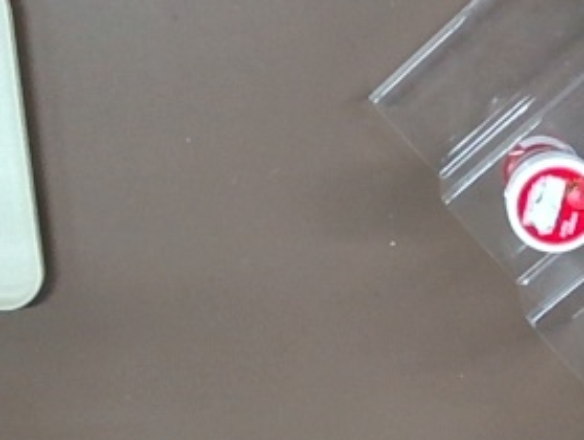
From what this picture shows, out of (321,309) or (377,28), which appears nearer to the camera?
(377,28)

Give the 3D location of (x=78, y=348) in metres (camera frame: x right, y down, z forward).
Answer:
(-0.161, 0.099, 0.690)

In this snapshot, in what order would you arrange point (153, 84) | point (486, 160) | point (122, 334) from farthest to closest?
point (122, 334) → point (153, 84) → point (486, 160)

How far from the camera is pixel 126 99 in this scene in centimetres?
62.5

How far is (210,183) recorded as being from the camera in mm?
630

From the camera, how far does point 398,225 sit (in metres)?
0.609

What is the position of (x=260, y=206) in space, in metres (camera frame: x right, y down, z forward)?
(-0.022, -0.010, 0.626)

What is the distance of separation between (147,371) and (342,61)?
28.9 centimetres

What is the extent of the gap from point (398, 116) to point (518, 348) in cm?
20.0

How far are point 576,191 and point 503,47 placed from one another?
197mm

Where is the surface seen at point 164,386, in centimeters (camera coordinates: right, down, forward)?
(-9.7, 13.0, 68.6)

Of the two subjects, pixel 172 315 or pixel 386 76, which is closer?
pixel 386 76

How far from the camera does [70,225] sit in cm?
66.2

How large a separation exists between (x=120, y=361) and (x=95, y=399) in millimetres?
40

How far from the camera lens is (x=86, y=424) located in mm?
710

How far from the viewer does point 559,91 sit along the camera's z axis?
55.5cm

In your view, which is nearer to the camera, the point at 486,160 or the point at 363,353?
the point at 486,160

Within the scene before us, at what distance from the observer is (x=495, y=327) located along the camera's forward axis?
61.7cm

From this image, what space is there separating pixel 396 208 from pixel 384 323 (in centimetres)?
9.2

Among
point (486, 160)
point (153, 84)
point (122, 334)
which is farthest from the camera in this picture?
point (122, 334)

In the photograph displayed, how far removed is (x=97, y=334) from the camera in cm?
68.3

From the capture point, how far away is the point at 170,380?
68.3cm

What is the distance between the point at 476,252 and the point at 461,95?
0.387 feet
